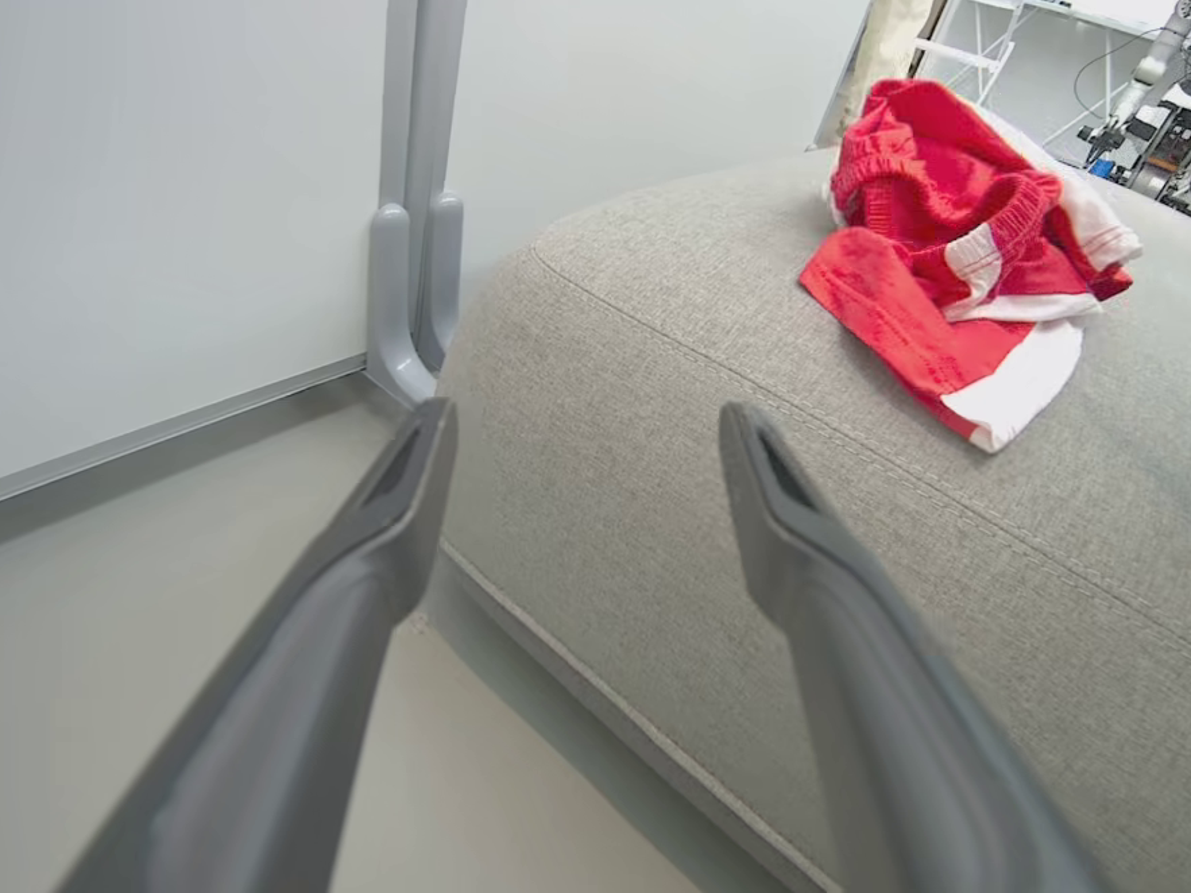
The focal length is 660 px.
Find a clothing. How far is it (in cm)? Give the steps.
Position in the image: (978, 250)
Edges: (832, 174), (1081, 347)
Size in pixels = sqrt((1081 - 832)**2 + (347 - 174)**2) = 303 px
Real size ~ 15.4 cm
Distance = focal length * real size / size in pixels = 660 * 15.4 / 303 = 33.5 cm
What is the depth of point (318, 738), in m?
0.059
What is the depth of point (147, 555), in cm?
51.3
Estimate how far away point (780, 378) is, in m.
0.304
